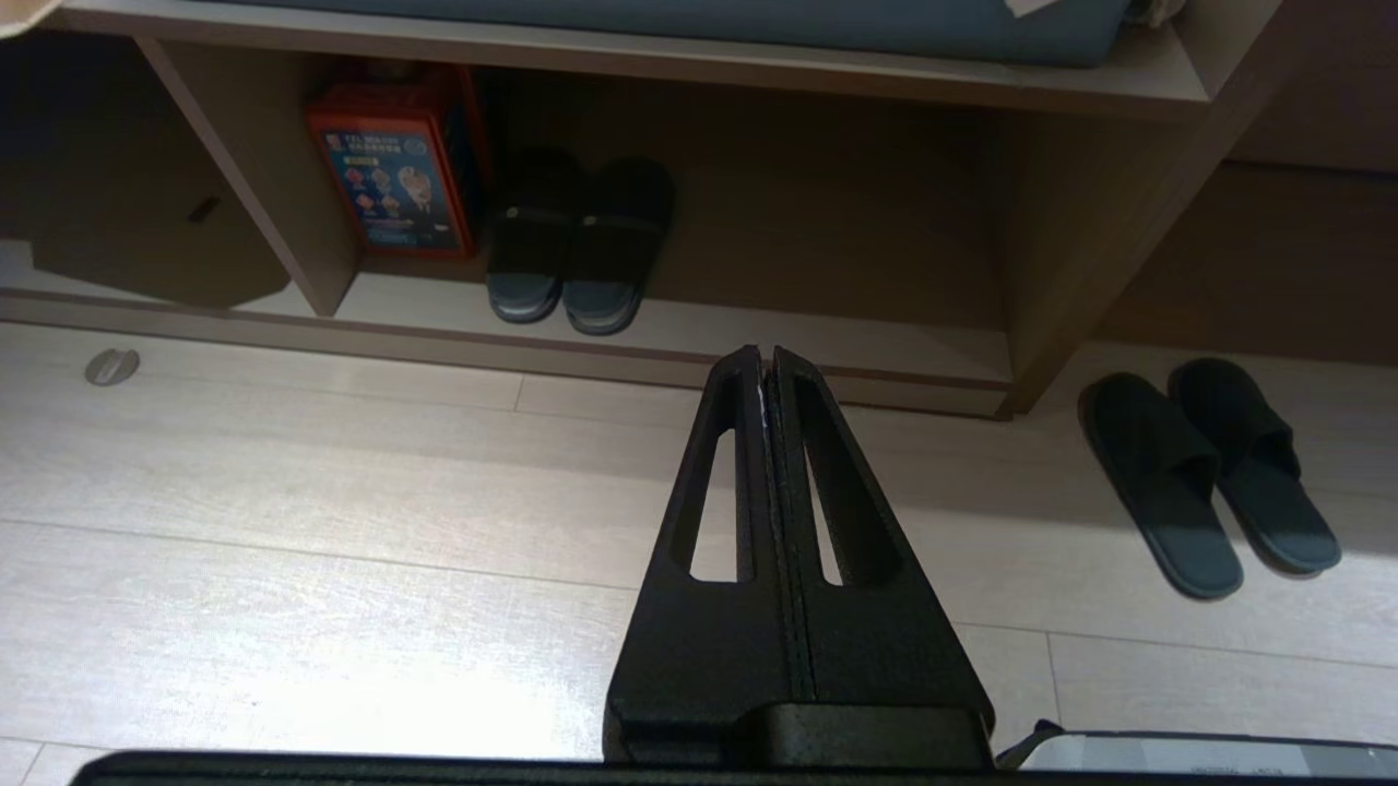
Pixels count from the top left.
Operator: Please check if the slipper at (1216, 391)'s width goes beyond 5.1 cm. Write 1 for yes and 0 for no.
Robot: 1
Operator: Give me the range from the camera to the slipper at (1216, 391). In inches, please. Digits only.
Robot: 32.9
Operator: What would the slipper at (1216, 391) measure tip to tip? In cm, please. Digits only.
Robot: 26.7
